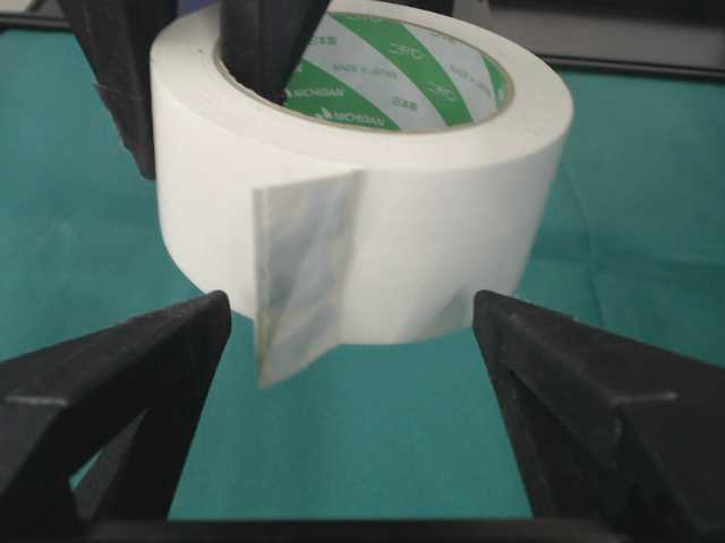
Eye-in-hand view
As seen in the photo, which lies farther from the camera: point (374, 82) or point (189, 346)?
Point (374, 82).
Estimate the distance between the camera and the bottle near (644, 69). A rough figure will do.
No bottle in view.
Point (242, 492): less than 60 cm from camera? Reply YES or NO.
YES.
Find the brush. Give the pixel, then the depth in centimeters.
Not in frame.
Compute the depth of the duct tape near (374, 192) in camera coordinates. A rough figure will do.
14 cm.
